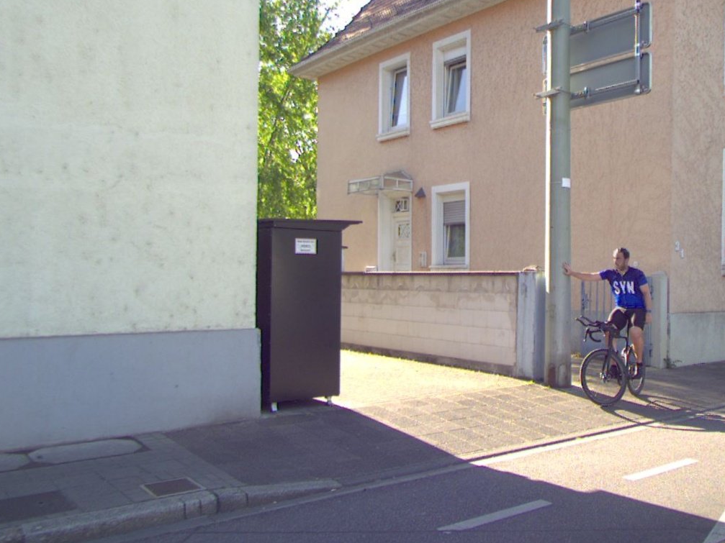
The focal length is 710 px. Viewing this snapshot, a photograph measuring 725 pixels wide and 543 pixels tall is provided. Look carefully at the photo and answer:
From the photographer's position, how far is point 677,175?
11706mm

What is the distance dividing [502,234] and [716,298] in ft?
14.6

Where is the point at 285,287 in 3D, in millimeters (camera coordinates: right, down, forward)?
(-784, 158, 7582)

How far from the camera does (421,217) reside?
56.5 feet

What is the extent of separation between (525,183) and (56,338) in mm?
10350

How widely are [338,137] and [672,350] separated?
11.6 m

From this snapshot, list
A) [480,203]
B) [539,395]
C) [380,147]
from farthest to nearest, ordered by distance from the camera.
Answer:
[380,147]
[480,203]
[539,395]

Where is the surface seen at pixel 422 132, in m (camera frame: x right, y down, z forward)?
(1.46, -3.22, 17.22)

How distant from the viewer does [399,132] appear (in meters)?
17.9

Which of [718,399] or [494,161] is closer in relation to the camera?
[718,399]

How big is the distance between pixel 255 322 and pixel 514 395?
10.8 ft

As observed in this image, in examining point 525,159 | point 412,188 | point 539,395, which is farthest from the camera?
point 412,188

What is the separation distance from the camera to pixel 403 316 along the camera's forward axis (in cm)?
1220

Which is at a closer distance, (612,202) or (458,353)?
(458,353)

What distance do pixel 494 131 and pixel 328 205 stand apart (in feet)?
22.4

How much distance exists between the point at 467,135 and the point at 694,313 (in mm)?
6344

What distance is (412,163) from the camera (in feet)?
57.6

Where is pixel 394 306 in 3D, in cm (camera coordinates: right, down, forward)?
(57, 60, 1240)

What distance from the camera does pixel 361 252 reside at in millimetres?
19419

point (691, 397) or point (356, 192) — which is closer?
point (691, 397)

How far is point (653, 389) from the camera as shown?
9399mm

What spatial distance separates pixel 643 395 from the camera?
8.91 metres

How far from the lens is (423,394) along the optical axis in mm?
8474
